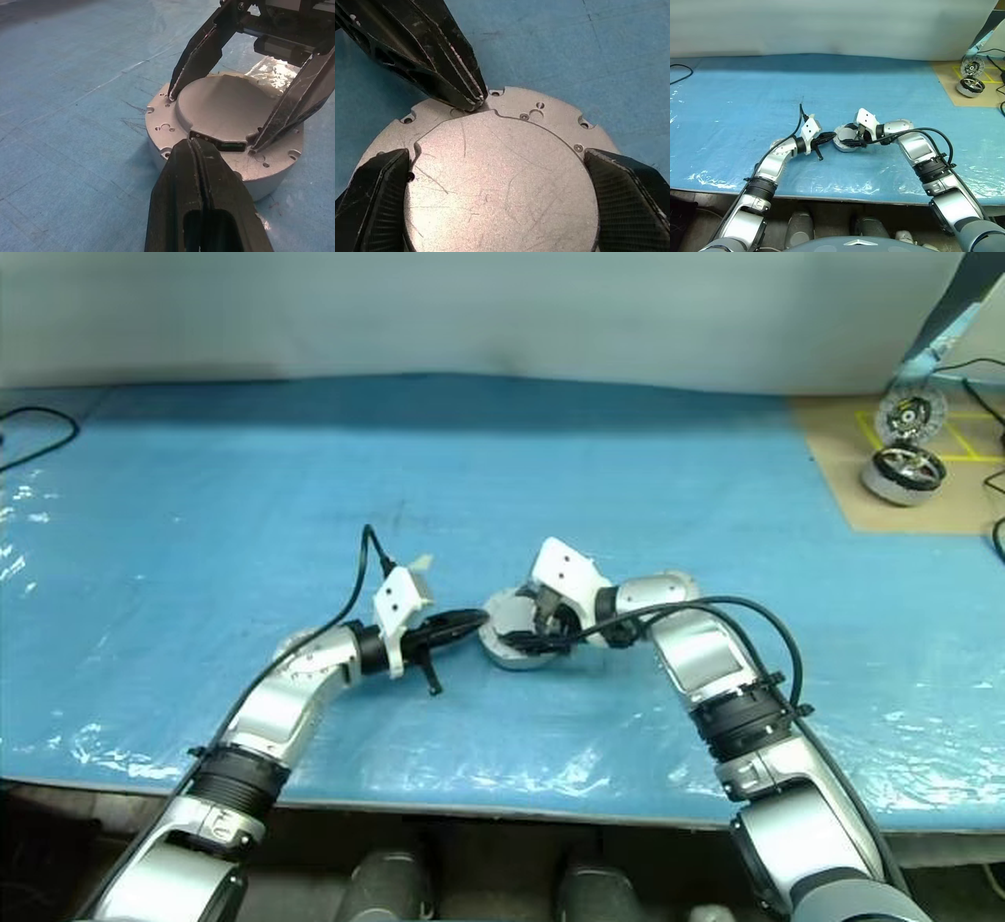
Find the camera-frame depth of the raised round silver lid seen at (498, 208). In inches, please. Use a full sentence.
Judging by eye, the raised round silver lid seen at (498, 208) is 3.4 inches from the camera.

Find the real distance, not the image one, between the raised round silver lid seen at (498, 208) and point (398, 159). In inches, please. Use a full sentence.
In the real scene, the raised round silver lid seen at (498, 208) and point (398, 159) are separated by 1.2 inches, point to point.

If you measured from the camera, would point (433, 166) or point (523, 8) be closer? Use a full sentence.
Between point (433, 166) and point (523, 8), the one that comes first in depth is point (433, 166).

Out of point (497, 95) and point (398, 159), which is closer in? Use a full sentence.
Of point (497, 95) and point (398, 159), the camera is closer to point (398, 159).

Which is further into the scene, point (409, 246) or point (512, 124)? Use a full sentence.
Of the pair point (409, 246) and point (512, 124), the one farther out is point (512, 124).

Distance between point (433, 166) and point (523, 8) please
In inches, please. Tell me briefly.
The straight-line distance between point (433, 166) and point (523, 8) is 5.3 inches.

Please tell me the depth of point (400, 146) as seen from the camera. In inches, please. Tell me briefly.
Point (400, 146) has a depth from the camera of 4.0 inches.

